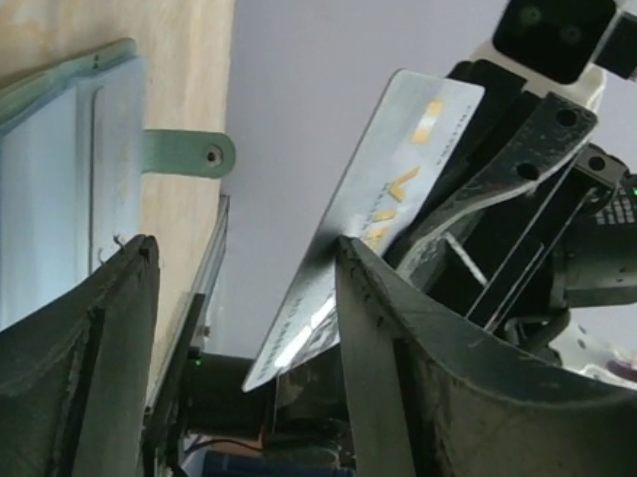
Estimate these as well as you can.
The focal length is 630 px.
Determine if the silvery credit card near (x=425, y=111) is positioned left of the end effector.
no
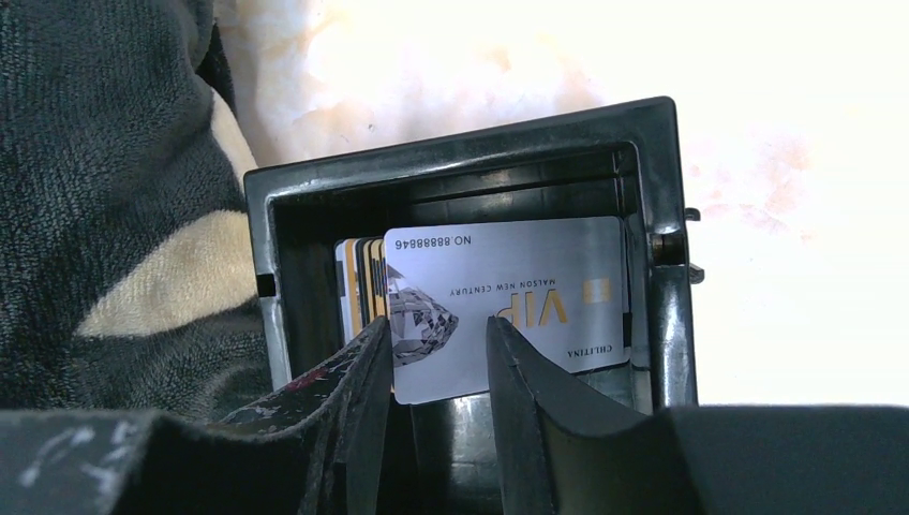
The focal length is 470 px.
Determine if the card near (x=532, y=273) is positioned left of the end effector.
no
